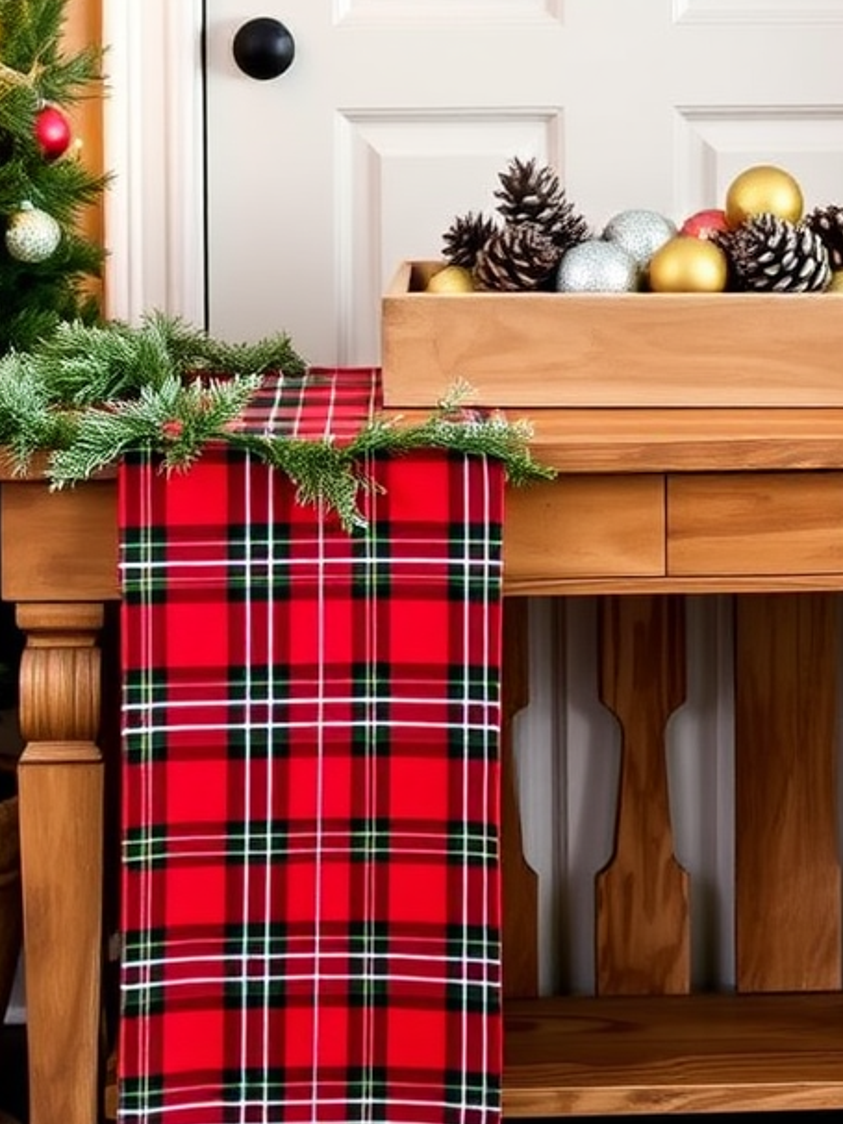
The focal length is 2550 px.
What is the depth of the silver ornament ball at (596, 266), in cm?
244.5
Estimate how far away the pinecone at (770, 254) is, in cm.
245.3
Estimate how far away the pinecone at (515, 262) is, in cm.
246.7
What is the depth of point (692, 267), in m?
2.445
